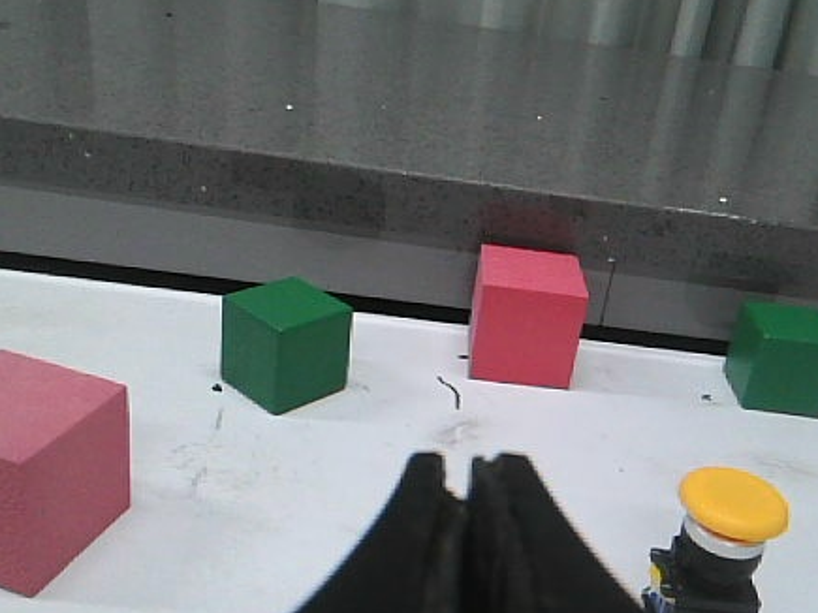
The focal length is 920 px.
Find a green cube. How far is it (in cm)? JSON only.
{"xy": [286, 333], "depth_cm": 44.5}
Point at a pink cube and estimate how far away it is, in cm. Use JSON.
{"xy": [8, 459], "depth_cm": 31.0}
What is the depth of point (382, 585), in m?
0.085
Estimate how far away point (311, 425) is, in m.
0.459
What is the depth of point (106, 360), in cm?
48.7
